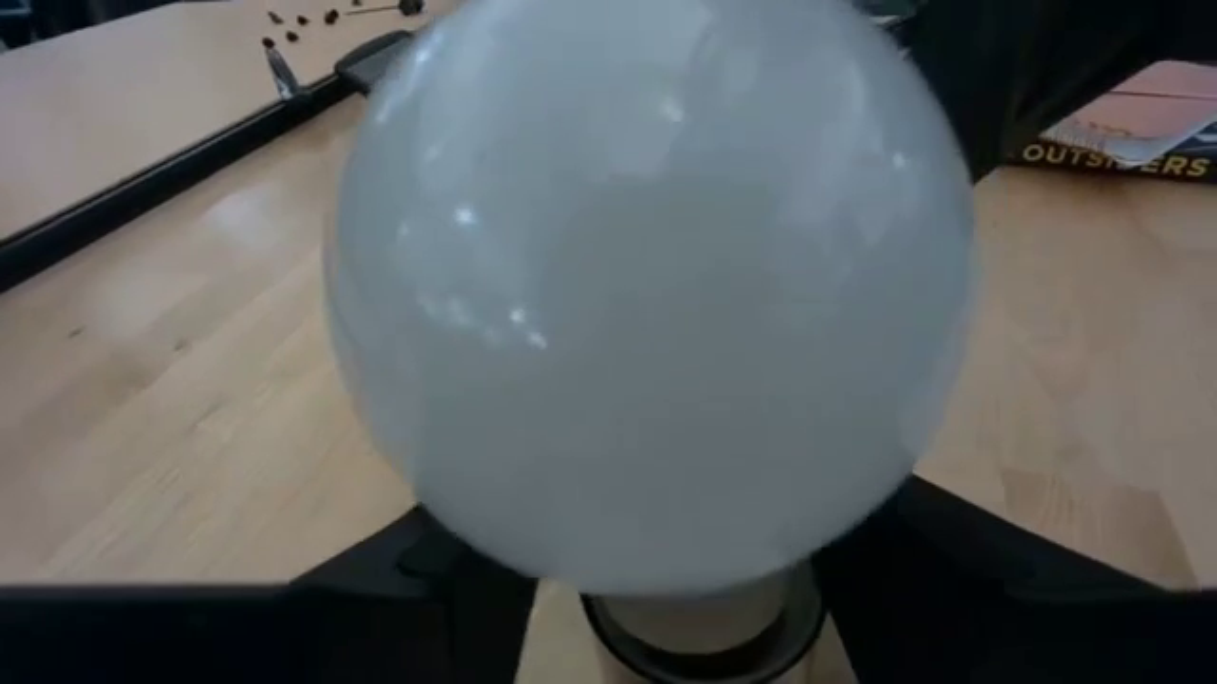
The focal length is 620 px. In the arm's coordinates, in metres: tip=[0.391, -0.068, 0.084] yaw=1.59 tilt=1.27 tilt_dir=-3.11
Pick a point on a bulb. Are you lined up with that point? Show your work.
Bulb: at (649, 265)
Spot straight below the gripper: (667, 675)
Offset right in the picture ≈ -0.005 m
Offset up in the picture ≈ -0.031 m, ignoring height (the point only appears above the landing spot because of the viewpoint)
Picture right, in the arm's axes = (cos(yaw), sin(yaw)) = (cos(1.59), sin(1.59)) = (-0.019, 1.000)
Picture up, in the arm's axes = (-sin(yaw), cos(yaw)) = (-1.000, -0.019)
Move = offset right × picture right + offset up × picture up = -0.005 × (-0.019, 1.000) + (-0.031) × (-1.000, -0.019) = (0.031, -0.004) m
Goal = tip + move = (0.391, -0.068) + (0.031, -0.004) = (0.422, -0.072) m
Length of the move = √(0.031² + (-0.004)²) = 0.031 m
Lined up (within 0.02 m)? 0.031 ≥ 0.02, so no
